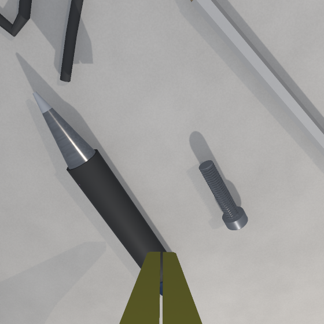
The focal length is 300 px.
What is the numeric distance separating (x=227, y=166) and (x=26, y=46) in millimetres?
110

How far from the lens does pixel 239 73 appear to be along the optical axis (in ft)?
0.44

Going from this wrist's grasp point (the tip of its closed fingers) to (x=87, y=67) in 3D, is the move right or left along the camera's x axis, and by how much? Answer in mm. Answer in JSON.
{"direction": "left", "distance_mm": 33}

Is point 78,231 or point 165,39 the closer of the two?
point 165,39

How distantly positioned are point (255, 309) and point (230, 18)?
0.18m

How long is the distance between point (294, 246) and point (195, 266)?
60 mm

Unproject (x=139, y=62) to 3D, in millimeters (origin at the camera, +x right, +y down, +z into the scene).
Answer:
(-10, -45, 132)

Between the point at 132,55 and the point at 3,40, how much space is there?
0.06 m

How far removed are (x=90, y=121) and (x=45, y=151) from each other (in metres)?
0.03

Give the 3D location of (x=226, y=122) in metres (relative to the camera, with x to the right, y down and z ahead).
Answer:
(0.031, -0.019, 0.145)

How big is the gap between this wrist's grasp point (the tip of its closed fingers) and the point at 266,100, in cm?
8.6

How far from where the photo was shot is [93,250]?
0.583 feet

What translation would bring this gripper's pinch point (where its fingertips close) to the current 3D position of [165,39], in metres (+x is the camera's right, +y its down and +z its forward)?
(0.002, -0.092, 0.007)

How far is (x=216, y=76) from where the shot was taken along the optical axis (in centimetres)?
13.5

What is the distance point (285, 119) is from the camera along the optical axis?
144 mm

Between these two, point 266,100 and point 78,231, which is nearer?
point 266,100

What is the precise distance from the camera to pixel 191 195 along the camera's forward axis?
162mm

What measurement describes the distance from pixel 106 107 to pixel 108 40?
0.03m

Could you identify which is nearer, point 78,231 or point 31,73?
point 31,73

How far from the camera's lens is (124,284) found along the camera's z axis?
18.9 cm

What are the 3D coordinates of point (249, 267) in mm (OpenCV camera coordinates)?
(54, 65, 184)

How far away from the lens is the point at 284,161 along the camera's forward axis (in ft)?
0.51

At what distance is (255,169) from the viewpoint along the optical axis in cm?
15.6

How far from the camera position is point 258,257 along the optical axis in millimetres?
181
